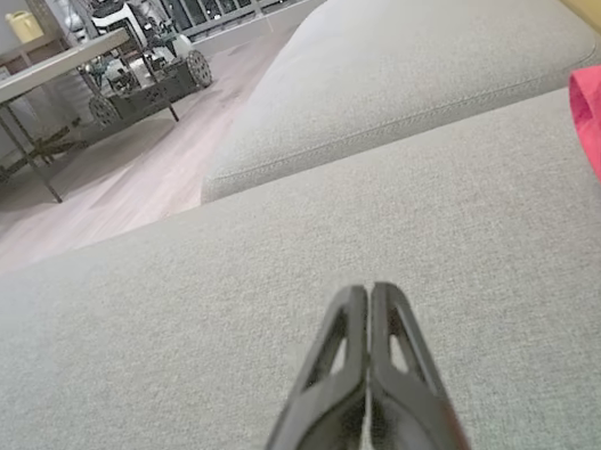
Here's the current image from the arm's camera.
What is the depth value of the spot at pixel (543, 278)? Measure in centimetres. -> Approx. 25.8 centimetres.
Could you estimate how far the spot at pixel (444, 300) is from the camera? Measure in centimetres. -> Approx. 27.6 centimetres.
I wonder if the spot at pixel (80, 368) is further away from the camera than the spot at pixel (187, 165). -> No.
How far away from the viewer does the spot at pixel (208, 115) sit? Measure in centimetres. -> Approx. 252.2 centimetres.
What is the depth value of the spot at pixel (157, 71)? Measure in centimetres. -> Approx. 292.0 centimetres.
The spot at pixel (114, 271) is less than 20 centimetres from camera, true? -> No.
